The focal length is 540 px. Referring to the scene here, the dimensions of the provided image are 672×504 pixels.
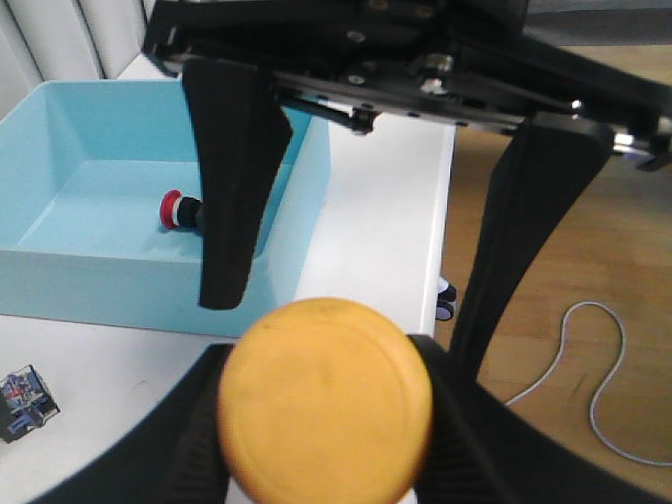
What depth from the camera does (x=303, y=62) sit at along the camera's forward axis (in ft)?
0.52

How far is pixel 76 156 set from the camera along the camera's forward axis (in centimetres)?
60.4

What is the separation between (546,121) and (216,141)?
0.284 feet

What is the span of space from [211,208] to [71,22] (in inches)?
24.75

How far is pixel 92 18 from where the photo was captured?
0.71 metres

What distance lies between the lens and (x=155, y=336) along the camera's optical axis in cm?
43.9

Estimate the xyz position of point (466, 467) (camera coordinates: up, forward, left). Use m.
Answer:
(-0.030, 0.078, -0.018)

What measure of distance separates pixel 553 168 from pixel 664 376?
1152mm

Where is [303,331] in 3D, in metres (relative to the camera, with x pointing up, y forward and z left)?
(-0.014, 0.094, 0.006)

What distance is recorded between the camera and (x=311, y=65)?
0.16 m

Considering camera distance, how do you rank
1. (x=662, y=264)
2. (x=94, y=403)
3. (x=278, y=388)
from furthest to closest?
(x=662, y=264), (x=94, y=403), (x=278, y=388)

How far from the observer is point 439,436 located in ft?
0.30

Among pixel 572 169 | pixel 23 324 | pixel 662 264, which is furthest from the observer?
pixel 662 264

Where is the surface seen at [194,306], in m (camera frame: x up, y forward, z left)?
(-0.040, 0.398, 0.104)

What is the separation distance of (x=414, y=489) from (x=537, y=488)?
0.132 ft

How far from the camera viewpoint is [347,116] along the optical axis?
182 millimetres

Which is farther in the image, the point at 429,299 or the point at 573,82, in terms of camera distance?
the point at 429,299

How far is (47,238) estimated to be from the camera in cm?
53.4

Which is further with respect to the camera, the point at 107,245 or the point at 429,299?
the point at 107,245

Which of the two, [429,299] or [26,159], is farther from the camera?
[26,159]

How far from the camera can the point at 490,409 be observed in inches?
3.36

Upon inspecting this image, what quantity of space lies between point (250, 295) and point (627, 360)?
3.280 feet

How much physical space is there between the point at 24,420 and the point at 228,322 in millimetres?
154
